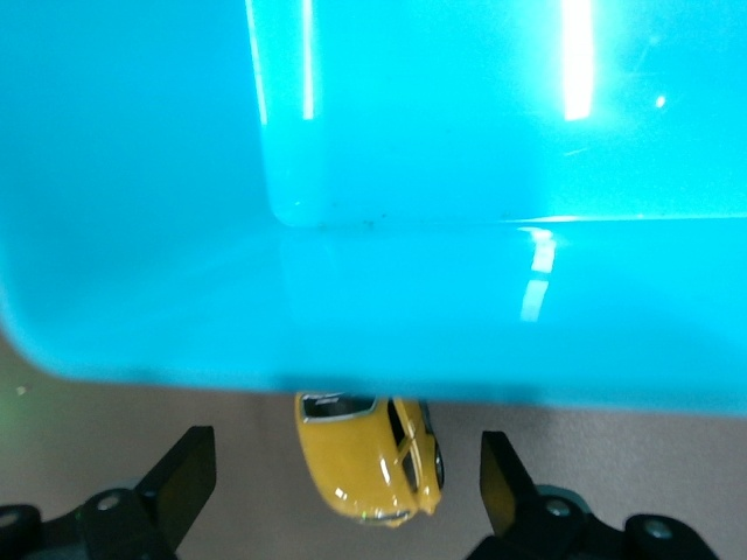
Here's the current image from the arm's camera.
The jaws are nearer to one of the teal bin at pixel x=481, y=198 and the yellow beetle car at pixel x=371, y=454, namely the yellow beetle car.
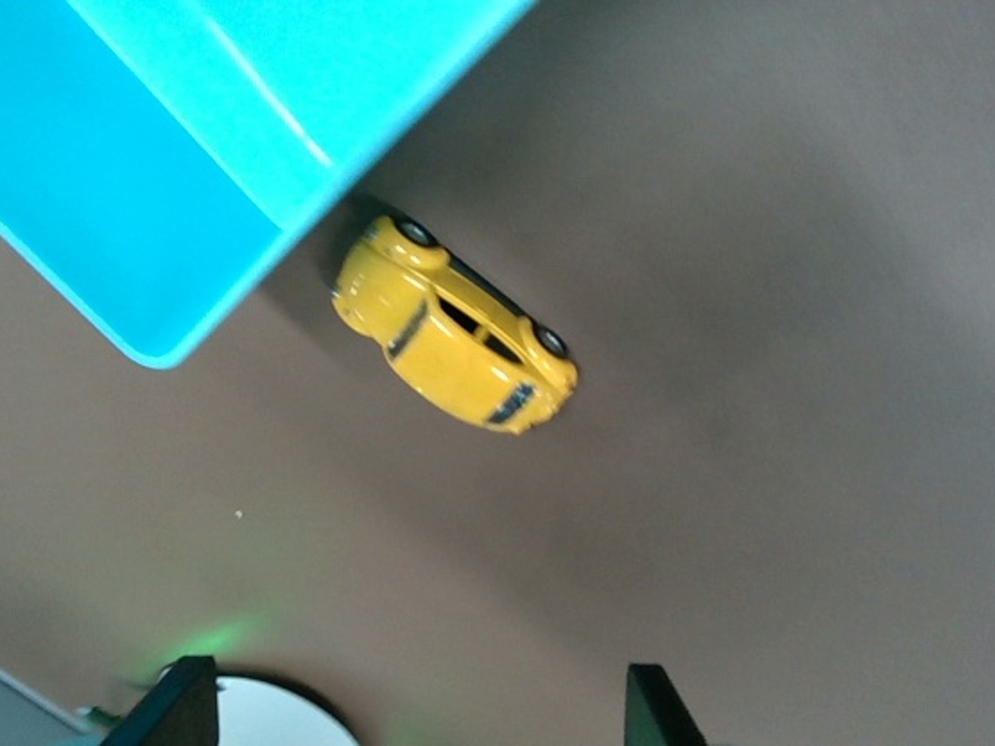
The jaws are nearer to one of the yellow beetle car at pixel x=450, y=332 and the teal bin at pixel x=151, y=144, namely the yellow beetle car.
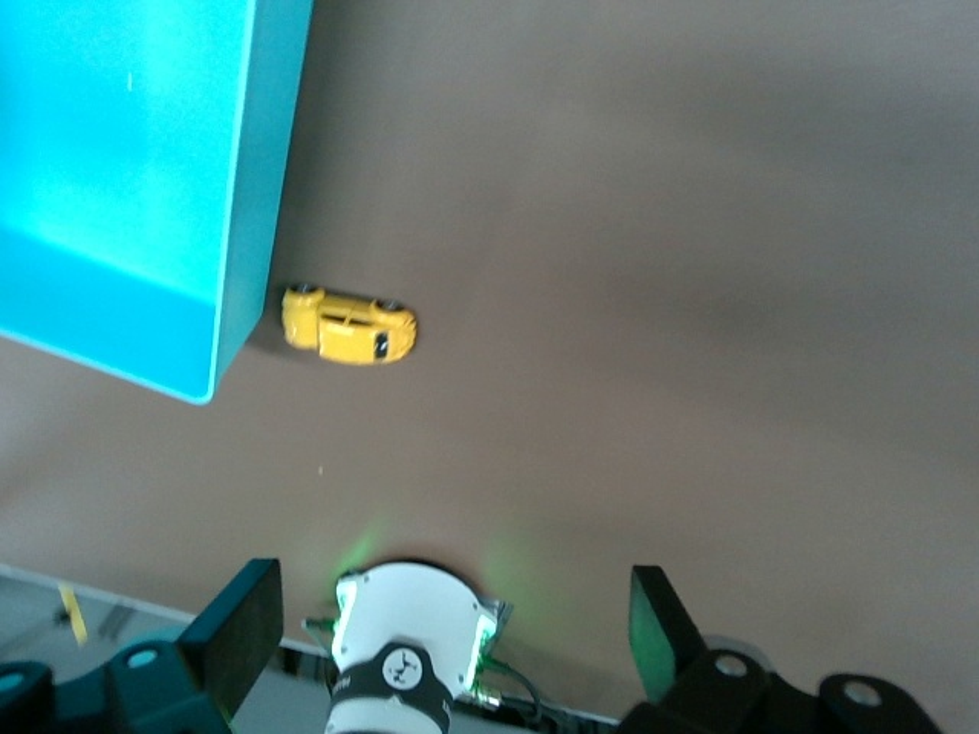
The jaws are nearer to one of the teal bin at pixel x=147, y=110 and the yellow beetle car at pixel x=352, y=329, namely the yellow beetle car.
